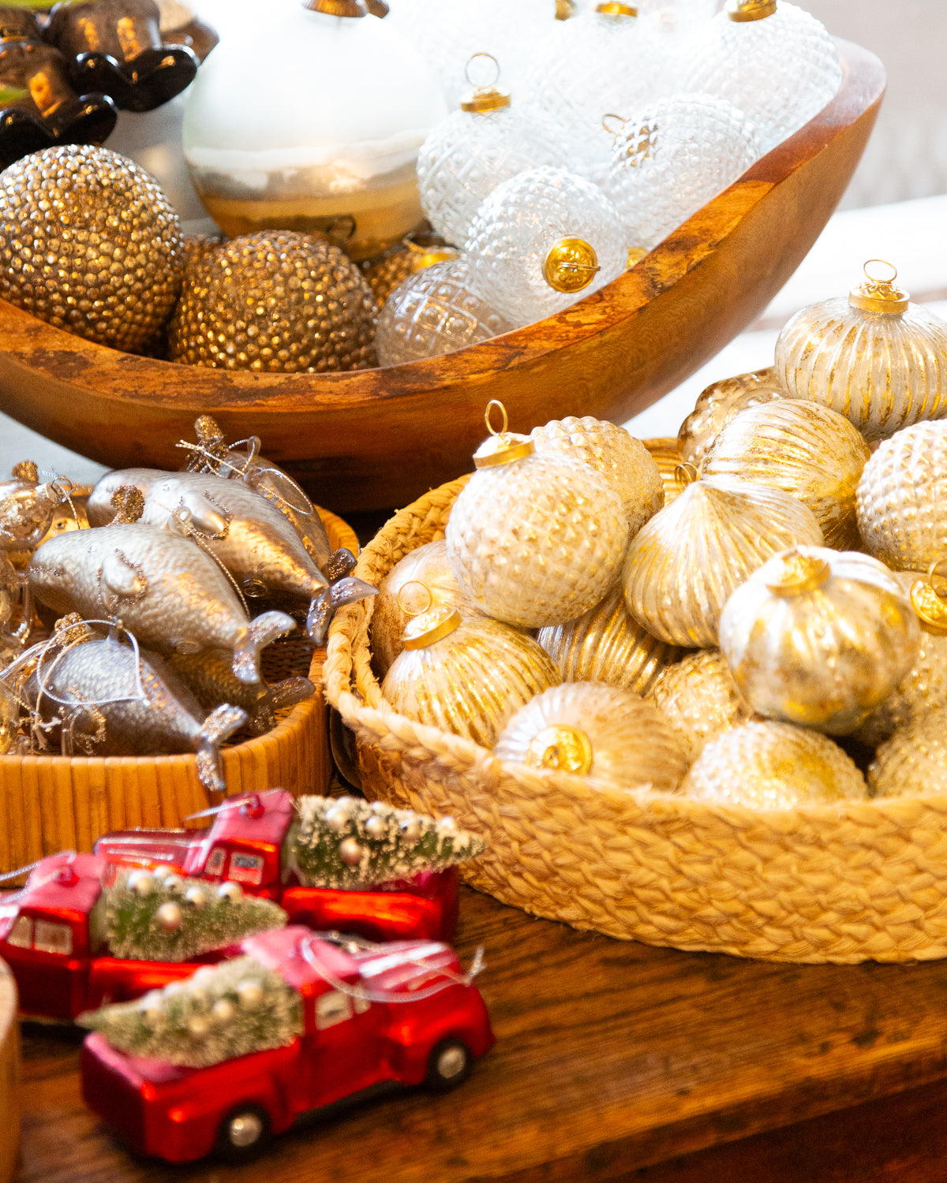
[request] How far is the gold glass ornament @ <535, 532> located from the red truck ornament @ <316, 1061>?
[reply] 0.223m
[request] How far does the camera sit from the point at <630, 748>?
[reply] 0.689m
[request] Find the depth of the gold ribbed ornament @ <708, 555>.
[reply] 0.720m
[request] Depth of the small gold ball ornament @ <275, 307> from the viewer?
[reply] 0.926m
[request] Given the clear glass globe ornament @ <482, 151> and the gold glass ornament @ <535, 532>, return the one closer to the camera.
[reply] The gold glass ornament
